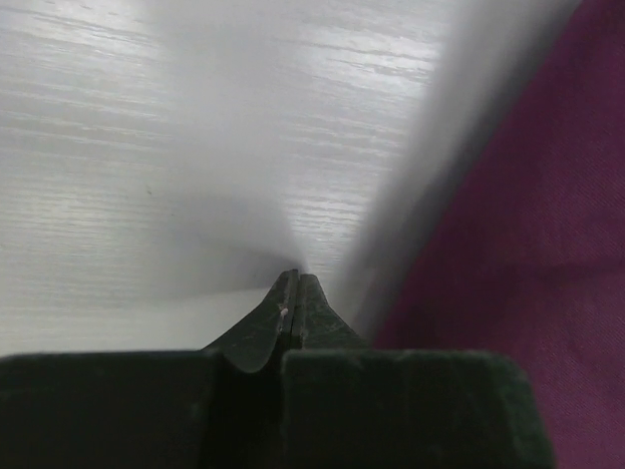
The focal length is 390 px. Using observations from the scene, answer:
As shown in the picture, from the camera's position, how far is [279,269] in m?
0.147

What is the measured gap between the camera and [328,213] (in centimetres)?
14.2

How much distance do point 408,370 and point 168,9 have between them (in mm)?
112

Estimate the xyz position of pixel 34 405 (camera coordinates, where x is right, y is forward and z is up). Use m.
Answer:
(-0.022, 0.031, -0.014)

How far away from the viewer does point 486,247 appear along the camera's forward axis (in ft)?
0.437

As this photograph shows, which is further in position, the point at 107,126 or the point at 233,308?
the point at 233,308

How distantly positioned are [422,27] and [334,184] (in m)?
0.056

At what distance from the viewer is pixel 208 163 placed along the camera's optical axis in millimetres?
125

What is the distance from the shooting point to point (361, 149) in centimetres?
13.4

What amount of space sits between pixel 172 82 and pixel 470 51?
9.4 centimetres

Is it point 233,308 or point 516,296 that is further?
point 233,308

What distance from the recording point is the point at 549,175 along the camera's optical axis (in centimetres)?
11.9

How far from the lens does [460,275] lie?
0.140m

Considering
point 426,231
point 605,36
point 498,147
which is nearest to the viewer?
point 605,36

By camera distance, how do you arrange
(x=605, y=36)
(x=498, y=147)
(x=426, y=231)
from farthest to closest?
1. (x=426, y=231)
2. (x=498, y=147)
3. (x=605, y=36)

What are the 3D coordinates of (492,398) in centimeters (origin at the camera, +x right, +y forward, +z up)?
(1.5, 3.1, -1.3)

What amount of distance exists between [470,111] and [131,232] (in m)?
0.122

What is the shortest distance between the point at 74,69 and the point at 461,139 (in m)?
0.124

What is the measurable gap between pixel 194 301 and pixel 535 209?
0.394 ft

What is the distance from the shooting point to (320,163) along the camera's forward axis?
133 millimetres

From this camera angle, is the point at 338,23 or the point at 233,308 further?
the point at 233,308

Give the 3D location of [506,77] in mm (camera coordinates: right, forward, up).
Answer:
(67, 134, 54)

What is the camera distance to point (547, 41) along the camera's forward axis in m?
0.131
